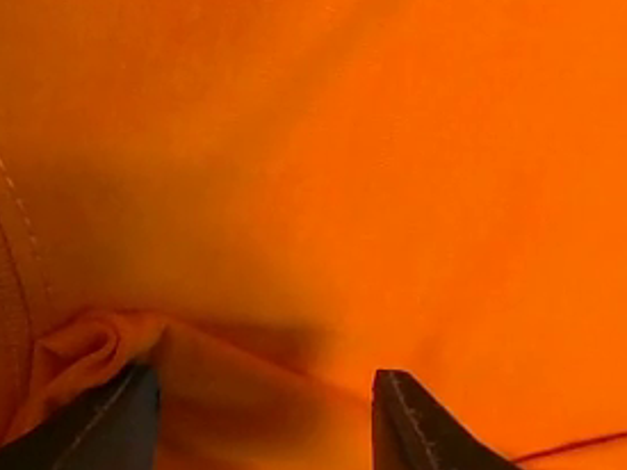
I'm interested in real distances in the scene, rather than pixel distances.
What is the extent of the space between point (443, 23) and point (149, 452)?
0.086m

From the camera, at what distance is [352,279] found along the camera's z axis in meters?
0.160

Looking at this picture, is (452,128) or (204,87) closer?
(204,87)

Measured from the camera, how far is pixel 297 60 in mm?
135

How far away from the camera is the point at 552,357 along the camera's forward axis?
0.199 meters

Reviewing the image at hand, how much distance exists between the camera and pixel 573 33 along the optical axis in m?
0.162

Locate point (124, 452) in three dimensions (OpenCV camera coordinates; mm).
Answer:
(-28, 33, 132)

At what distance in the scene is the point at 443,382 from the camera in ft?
0.609

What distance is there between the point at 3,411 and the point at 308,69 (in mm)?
70

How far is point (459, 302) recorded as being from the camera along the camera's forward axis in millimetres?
176

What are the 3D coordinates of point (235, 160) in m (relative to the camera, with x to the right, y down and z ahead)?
(-0.012, -0.011, 0.137)

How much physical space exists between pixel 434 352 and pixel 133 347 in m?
0.068

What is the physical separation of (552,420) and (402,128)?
0.311ft

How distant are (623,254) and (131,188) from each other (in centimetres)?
11.4

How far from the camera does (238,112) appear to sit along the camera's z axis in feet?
0.438

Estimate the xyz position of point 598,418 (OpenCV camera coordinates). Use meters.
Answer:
(0.070, 0.045, 0.220)

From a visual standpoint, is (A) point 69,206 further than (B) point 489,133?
No

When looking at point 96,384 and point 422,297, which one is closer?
point 96,384

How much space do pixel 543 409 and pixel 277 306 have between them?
8.4 cm

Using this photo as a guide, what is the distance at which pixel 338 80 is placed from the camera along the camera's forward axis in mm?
142

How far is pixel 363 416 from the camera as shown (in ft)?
0.562
